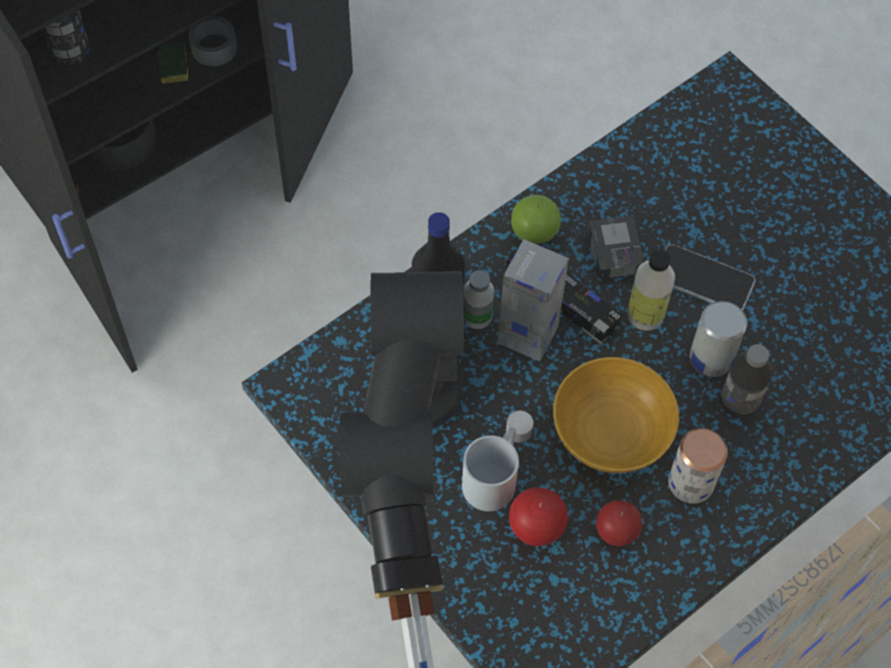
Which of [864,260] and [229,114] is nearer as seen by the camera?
[864,260]

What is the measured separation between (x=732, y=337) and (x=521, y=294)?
310 mm

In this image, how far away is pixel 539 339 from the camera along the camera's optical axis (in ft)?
7.65

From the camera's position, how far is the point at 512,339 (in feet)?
7.78

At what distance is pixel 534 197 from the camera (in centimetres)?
245.2

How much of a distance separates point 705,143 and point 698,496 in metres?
0.64

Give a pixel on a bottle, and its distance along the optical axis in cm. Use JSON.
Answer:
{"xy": [478, 300], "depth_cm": 234.3}

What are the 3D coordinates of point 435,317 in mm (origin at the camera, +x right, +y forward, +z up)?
(-12, 1920, 19)

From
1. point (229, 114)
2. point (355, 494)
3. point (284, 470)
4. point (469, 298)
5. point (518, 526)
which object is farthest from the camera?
point (229, 114)

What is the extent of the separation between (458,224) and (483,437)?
1336 millimetres

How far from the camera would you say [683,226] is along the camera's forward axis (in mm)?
2507

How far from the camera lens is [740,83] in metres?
2.64

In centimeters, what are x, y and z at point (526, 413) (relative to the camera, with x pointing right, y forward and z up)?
(11.9, 231.6, -11.6)

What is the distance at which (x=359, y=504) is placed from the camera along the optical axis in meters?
2.27

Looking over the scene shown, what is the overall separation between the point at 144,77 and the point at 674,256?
1.44 m

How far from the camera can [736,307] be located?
2298mm

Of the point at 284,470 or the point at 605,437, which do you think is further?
the point at 284,470

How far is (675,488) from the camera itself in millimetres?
2266
